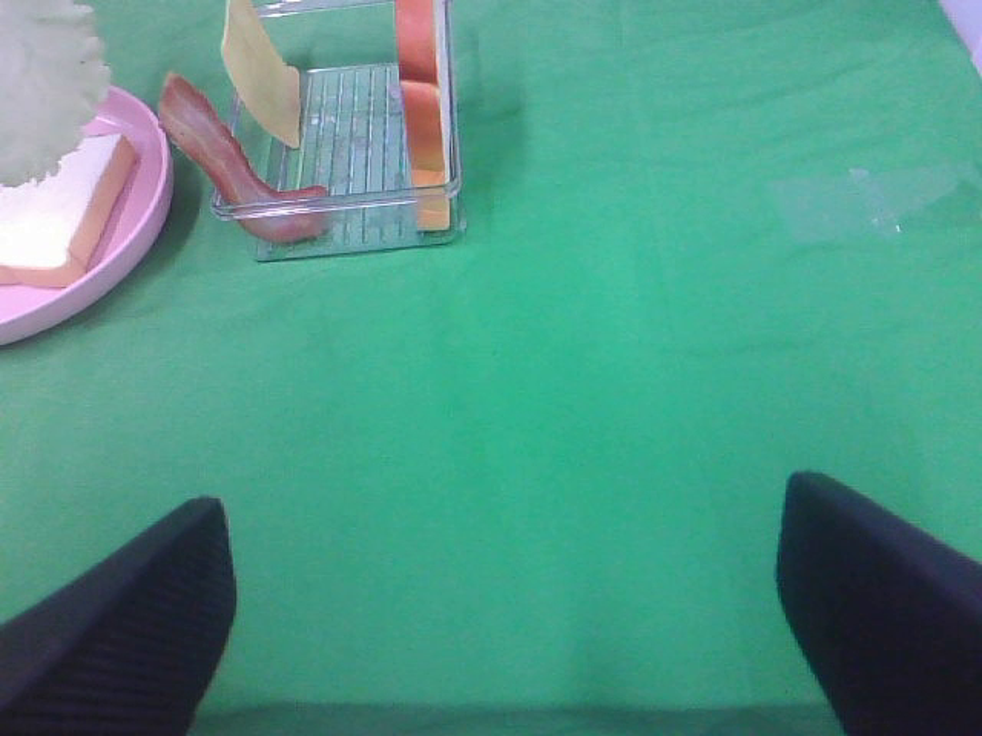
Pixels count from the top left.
**Question:** Lateral offset, tool tip to the cheese slice at <56, 215>, in mm? Use a full sentence.
**Answer:** The TCP must translate sideways to align with the cheese slice at <56, 215>, by 236 millimeters left.

**Question:** How far are the pincers' tips from the plate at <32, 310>, in mm? Use a full sentence.
**Answer:** The Euclidean distance from the gripper fingertips to the plate is 368 millimeters.

**Question:** Would moving the gripper 250 millimeters in its pointing direction leave it still before the cheese slice at <56, 215>? Yes or no?
**Answer:** Yes.

